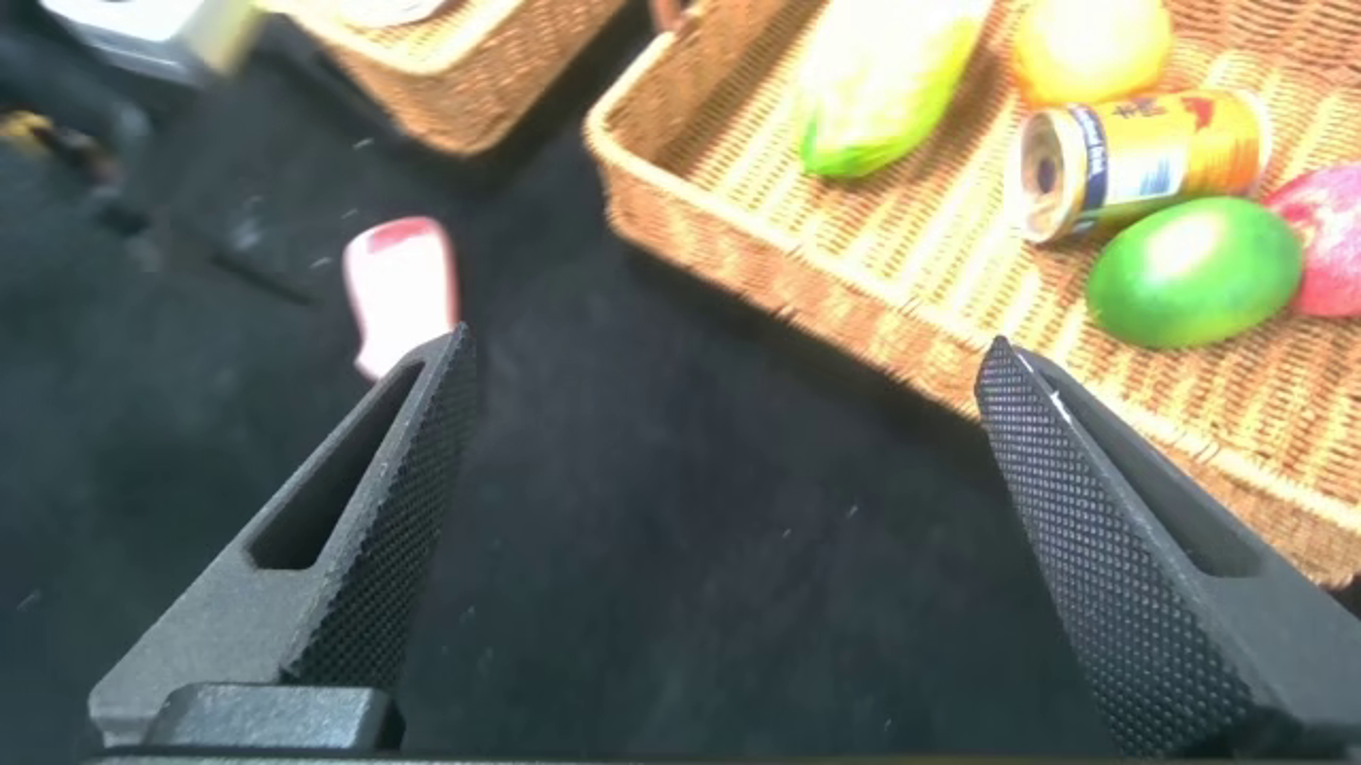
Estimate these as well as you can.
| the can_width (m) | 0.054 |
| measured distance the yellow fruit at pixel (1094, 43) to the can at pixel (1121, 158) (m) | 0.077 |
